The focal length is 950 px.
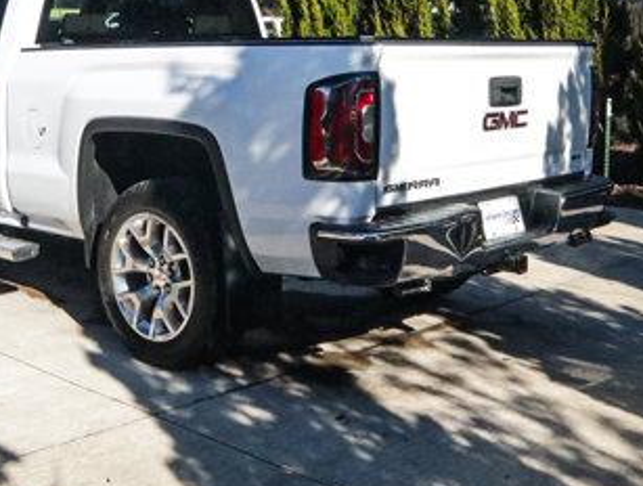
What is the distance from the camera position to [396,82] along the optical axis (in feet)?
12.9

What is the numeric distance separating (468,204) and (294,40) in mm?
1076

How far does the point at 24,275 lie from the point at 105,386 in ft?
7.52

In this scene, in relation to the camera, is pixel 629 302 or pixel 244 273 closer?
pixel 244 273

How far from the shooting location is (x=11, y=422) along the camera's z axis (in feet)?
12.9

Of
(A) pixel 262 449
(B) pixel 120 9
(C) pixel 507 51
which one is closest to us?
(A) pixel 262 449

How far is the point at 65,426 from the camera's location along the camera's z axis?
154 inches

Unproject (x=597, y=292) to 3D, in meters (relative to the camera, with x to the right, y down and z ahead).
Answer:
(1.79, 0.31, 6.43)

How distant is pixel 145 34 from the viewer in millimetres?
5616

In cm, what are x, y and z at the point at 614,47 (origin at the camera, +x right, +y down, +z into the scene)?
(394, -265, 1296)

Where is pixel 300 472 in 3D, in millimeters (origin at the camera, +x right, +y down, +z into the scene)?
(-83, 838, 3620)

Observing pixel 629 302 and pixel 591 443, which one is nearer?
pixel 591 443

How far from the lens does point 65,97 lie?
15.6ft

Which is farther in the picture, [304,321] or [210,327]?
[304,321]

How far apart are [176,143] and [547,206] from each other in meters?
1.84

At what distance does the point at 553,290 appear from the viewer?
6452 millimetres

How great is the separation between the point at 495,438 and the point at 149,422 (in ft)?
4.62

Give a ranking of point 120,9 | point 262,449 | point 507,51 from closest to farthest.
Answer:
point 262,449, point 507,51, point 120,9

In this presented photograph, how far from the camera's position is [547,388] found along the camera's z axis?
4621 mm

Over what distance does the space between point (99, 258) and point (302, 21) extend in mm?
9023

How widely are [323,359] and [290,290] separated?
5.03 ft

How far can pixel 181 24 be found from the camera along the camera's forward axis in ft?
18.9

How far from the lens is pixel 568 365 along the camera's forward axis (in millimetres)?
4972
